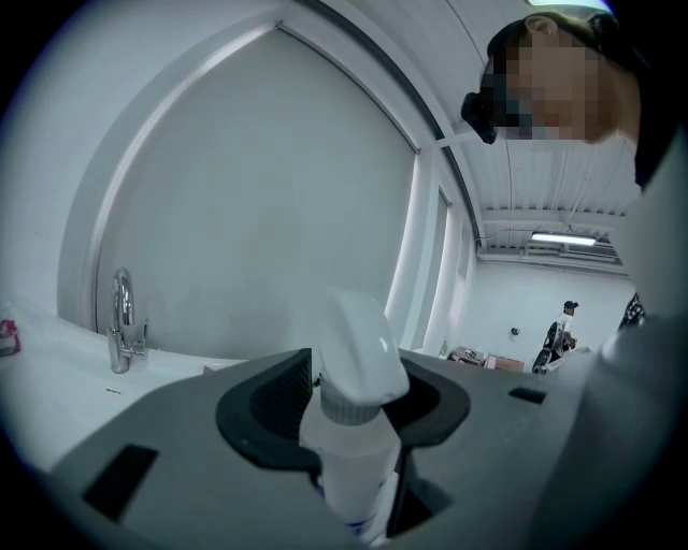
I want to know how far point column 406, row 269 is from the camera. (Unit: meters) No need to be exact. Use a full sentence.
Seen from the camera, point column 406, row 269 lies at a depth of 1.17 m.
Determine whether point column 283, row 160 is positioned farther from the camera than point column 428, row 226. (yes/no)
No
Between point column 413, row 194 and point column 388, row 169, what's closest to the camera? Use a full sentence.
Weighing point column 413, row 194 against point column 388, row 169 for camera distance, the nearer is point column 388, row 169.
Straight-line distance, point column 428, row 226 to point column 438, row 321 (meters)? No need to be exact. Use a full sentence.
Measured in 3D, the distance from point column 428, row 226 to point column 438, row 321 is 1.23 m.
